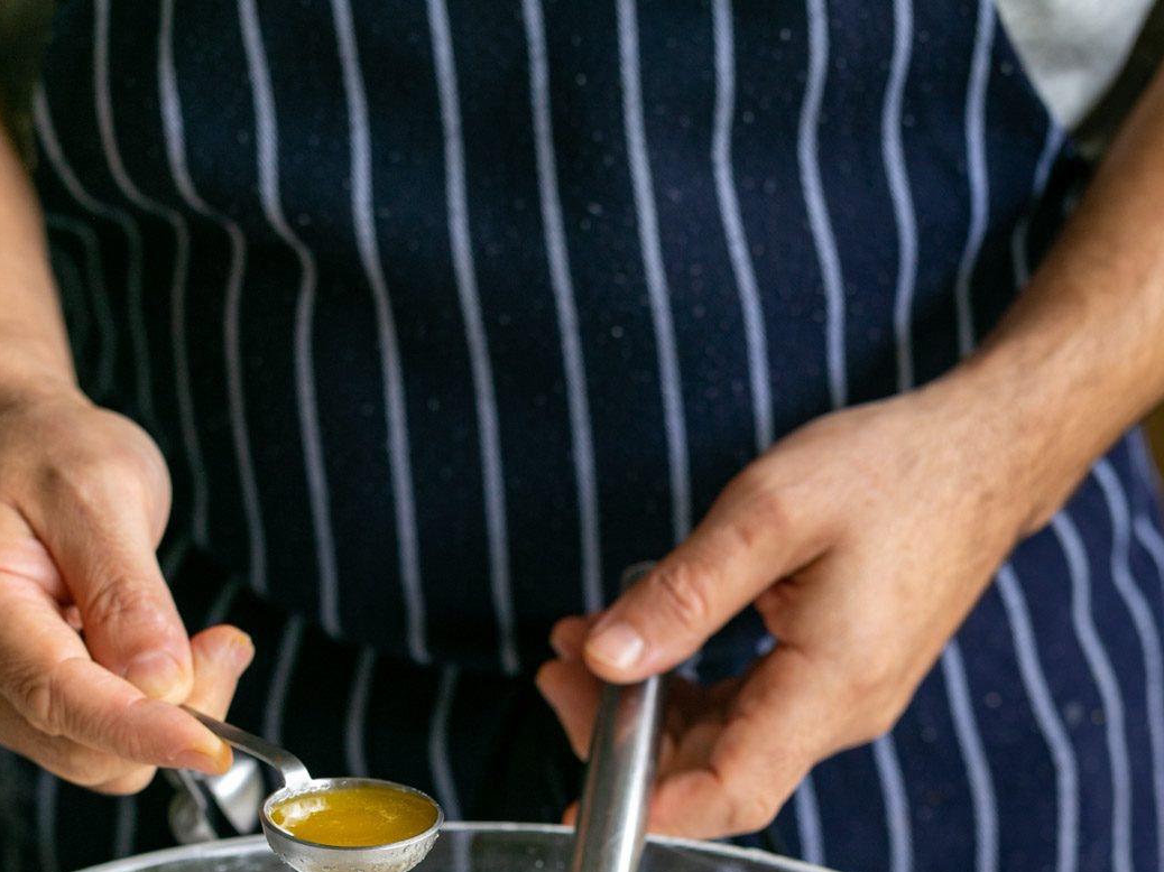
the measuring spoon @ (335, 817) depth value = 30.4 inches.
